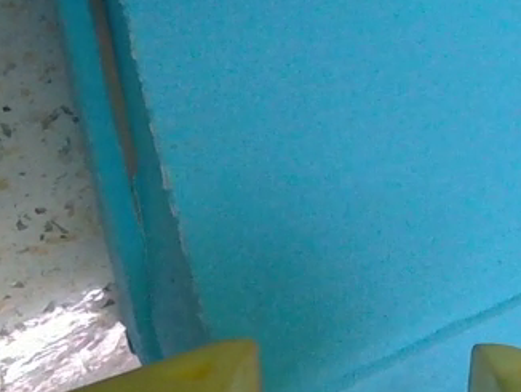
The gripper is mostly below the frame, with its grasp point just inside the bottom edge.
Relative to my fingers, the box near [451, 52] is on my right.
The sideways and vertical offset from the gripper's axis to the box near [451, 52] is 1.7 centimeters to the right and 3.3 centimeters up.
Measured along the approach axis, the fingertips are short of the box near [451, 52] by 5.3 centimeters.
